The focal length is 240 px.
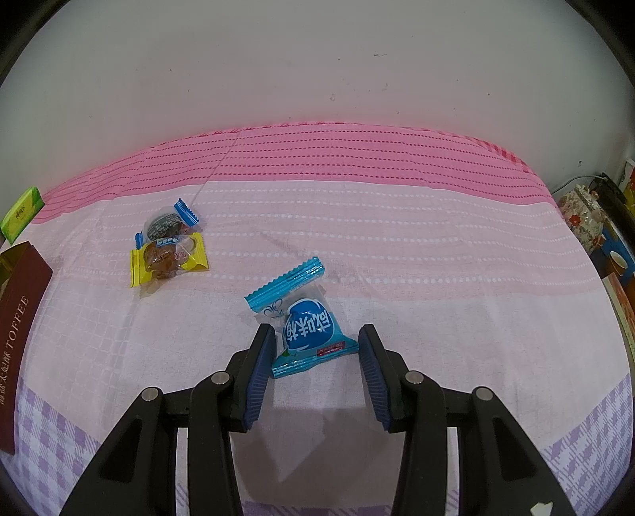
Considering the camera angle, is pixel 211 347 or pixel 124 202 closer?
pixel 211 347

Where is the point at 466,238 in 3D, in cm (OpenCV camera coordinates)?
(13.5, -2.8, 19.0)

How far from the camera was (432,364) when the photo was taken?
0.403ft

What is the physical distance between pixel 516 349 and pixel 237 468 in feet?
0.622

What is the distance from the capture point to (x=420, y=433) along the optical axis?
5.2cm

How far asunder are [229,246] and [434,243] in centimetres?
16.7

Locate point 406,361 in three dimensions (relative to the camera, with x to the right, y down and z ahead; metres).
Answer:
(0.051, 0.052, 0.126)

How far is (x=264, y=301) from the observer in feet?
0.428

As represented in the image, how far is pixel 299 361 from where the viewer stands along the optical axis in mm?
124

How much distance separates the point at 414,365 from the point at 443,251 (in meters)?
0.100

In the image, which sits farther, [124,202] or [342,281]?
[124,202]

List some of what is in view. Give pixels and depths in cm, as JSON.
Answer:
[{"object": "yellow-wrapped sweet", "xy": [168, 258], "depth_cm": 15.8}, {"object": "blue-ended sweet", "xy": [168, 226], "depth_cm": 17.7}, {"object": "blue candy", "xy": [305, 329], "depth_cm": 12.3}]

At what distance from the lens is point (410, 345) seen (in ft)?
0.432

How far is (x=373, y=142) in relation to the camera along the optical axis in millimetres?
296

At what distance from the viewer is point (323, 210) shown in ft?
0.688

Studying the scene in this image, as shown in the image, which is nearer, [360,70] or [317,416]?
[317,416]

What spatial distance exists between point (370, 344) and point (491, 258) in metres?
0.155

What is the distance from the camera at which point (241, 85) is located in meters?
0.286
